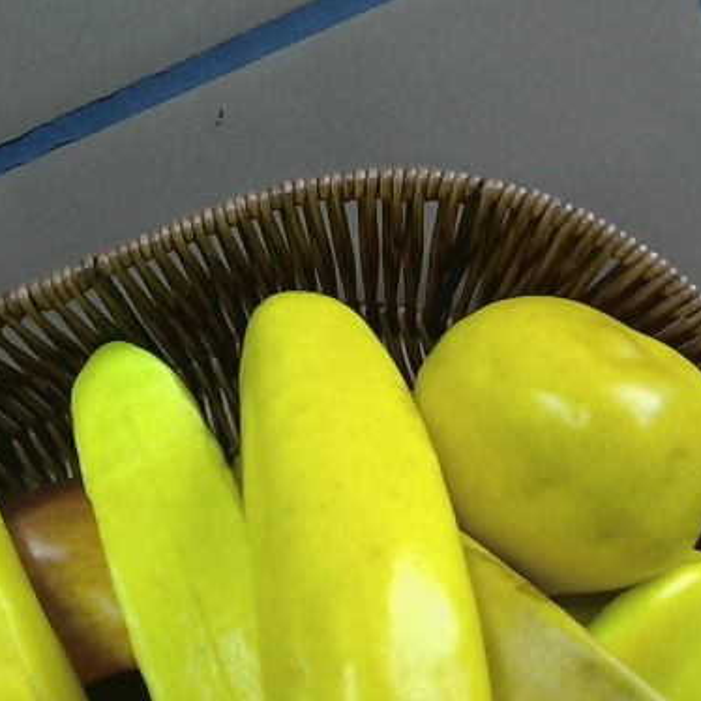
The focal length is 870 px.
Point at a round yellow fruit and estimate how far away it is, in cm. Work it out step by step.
Location: (576, 433)
Edges: (439, 343), (698, 536)
Size in the image = sqrt((698 - 439)^2 + (536 - 343)^2) = 323 px
True size: about 7.4 cm
Depth = focal length * true size / size in the image = 870 * 7.4 / 323 = 19.9 cm
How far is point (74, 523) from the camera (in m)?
0.23
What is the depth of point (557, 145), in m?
0.27
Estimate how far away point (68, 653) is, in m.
0.22
